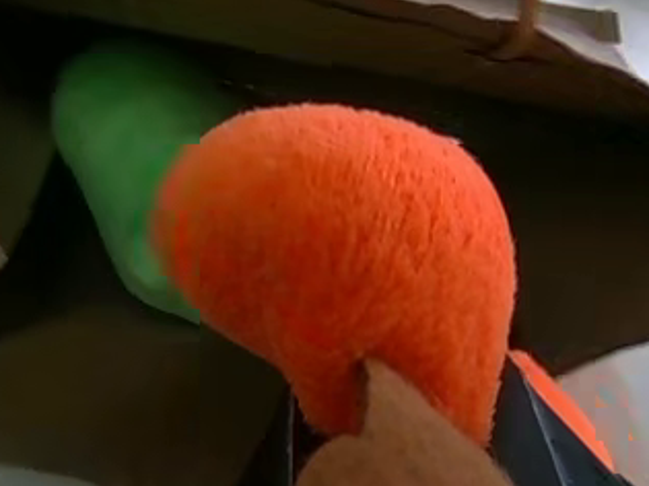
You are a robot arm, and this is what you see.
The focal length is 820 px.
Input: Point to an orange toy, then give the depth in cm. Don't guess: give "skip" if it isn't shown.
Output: x=345, y=256, 7.2 cm
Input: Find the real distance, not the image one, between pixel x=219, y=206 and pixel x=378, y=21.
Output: 7.8 cm
